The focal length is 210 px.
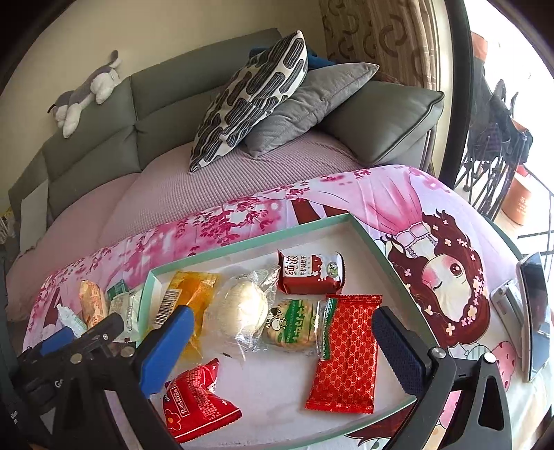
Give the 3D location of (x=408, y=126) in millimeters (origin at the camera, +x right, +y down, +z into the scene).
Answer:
(288, -269, 365)

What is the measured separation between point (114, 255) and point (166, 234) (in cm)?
13.9

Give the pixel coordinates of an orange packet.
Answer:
(189, 305)

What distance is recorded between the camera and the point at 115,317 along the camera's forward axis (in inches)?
5.25

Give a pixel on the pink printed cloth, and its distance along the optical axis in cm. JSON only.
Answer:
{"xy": [433, 194], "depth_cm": 31.1}

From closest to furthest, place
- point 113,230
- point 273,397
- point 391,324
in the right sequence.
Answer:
point 391,324
point 273,397
point 113,230

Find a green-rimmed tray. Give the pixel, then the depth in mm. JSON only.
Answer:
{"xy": [249, 244], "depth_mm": 268}

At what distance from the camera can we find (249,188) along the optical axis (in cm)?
40.8

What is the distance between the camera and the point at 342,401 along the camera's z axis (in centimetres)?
14.2

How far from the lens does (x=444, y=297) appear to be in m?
0.188

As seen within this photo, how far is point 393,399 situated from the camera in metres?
0.134

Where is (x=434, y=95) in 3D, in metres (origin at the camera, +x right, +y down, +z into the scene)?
(0.379, -0.370, 0.324)

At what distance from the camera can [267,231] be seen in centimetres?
30.8

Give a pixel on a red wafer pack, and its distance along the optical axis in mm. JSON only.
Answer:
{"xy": [346, 350], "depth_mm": 170}

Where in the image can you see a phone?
[533,312]

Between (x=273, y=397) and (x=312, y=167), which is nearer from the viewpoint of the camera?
(x=273, y=397)

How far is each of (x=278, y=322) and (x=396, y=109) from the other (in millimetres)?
499

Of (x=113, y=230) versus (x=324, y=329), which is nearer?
(x=324, y=329)

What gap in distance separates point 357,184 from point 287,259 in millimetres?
215

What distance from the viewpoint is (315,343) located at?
0.566 feet

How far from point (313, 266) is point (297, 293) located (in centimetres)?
3.3

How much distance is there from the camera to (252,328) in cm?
17.5
